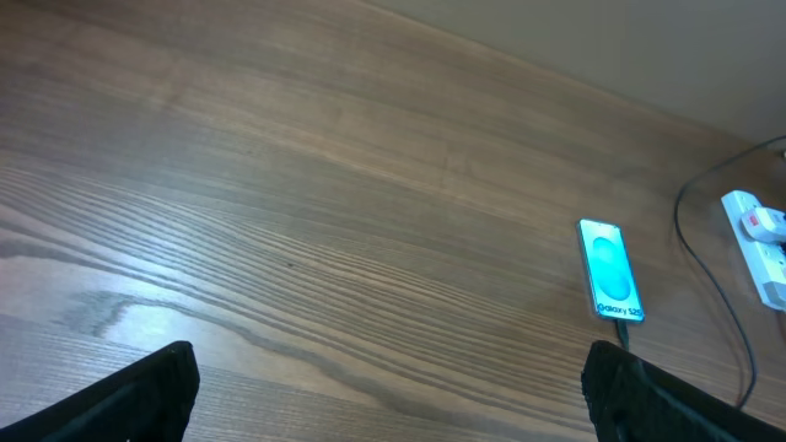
Judging from the image, the phone is about 14 cm long.
